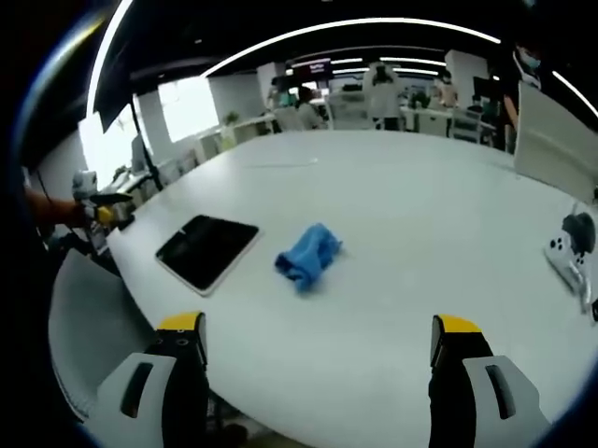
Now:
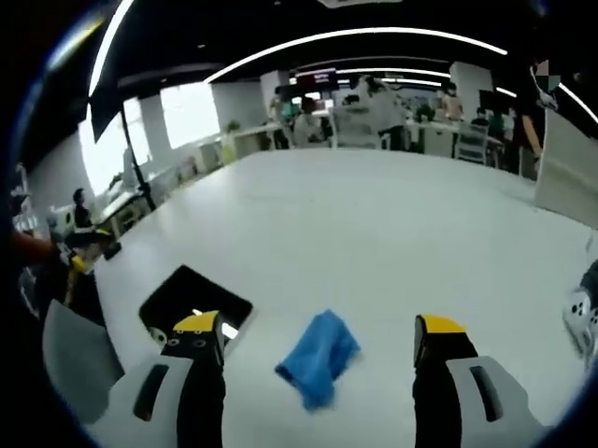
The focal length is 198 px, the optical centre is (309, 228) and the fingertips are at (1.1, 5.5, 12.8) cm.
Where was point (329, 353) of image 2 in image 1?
[317, 245]
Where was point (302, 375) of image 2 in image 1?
[296, 258]
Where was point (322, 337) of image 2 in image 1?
[312, 236]
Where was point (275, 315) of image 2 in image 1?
[276, 233]
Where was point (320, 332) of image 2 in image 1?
[311, 234]
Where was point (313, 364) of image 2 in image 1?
[305, 251]
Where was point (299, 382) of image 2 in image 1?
[293, 266]
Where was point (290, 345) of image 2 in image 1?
[288, 247]
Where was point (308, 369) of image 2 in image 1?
[301, 253]
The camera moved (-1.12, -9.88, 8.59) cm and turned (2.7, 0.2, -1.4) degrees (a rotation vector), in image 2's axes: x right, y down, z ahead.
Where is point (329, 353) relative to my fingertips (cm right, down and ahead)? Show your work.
Match in image 1: (317, 245)
Lens distortion: too large to triangulate
Estimated depth ~ 18.4 cm
Right of the camera ~ 2.2 cm
Down from the camera ~ 13.7 cm
From the fingertips = (right, down, depth) - fingertips = (2.2, 13.7, 18.4) - (1.1, 5.5, 12.8) = (1.1, 8.2, 5.6) cm
Between the fingers? no
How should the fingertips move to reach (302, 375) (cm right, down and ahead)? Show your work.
Match in image 1: (296, 258)
Lens distortion: too large to triangulate
Estimated depth ~ 15.6 cm
Right of the camera ~ -0.7 cm
Down from the camera ~ 14.6 cm
From the fingertips = (right, down, depth) - fingertips = (-0.7, 14.6, 15.6) - (1.1, 5.5, 12.8) = (-1.8, 9.1, 2.8) cm
Between the fingers? no
